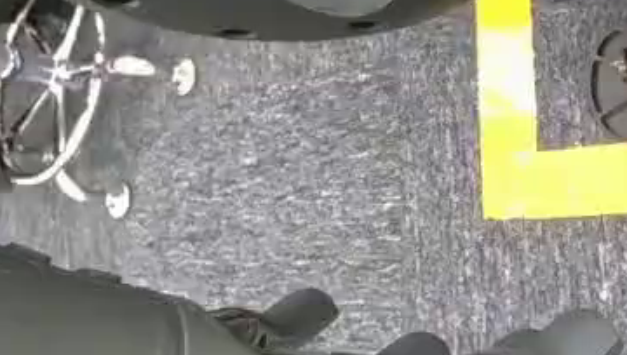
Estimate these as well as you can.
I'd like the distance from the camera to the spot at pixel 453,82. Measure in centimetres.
71.5
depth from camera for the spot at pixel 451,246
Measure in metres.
0.703
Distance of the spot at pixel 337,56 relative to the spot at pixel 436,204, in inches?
8.2
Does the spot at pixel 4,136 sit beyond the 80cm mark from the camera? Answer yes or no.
yes
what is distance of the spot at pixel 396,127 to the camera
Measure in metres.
0.758
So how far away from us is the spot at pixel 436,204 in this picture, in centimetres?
71.9
